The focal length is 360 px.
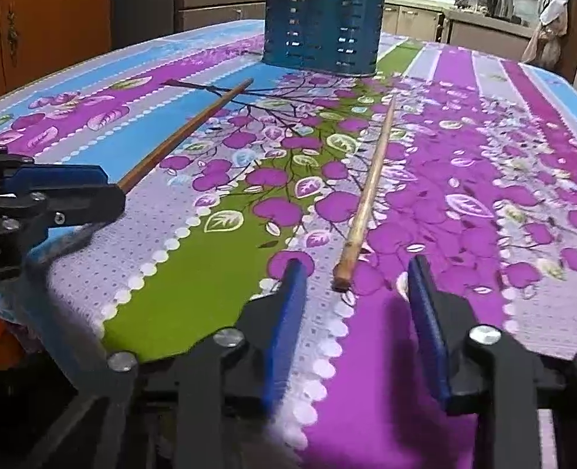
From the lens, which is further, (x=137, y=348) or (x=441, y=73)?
(x=441, y=73)

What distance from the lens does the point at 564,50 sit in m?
1.034

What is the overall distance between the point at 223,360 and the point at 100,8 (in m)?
1.194

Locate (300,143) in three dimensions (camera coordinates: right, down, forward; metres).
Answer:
(0.007, -0.060, 0.235)

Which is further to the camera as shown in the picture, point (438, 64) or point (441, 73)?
point (438, 64)

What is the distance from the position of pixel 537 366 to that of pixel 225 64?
0.445 m

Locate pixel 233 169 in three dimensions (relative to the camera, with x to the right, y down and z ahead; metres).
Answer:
(-0.033, -0.037, 0.209)

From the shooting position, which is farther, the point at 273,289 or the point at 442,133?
the point at 442,133

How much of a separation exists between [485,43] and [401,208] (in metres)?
1.692

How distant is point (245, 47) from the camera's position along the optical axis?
502 millimetres

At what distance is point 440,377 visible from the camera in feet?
0.225

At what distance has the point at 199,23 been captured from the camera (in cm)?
95.1

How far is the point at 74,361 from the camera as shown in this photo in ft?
0.359

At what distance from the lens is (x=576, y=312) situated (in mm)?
116

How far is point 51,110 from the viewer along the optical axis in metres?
0.303

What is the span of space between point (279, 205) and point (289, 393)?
0.101m

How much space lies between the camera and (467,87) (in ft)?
1.209

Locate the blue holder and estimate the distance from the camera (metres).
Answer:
[326, 21], 0.341 metres

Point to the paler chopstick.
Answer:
(367, 194)
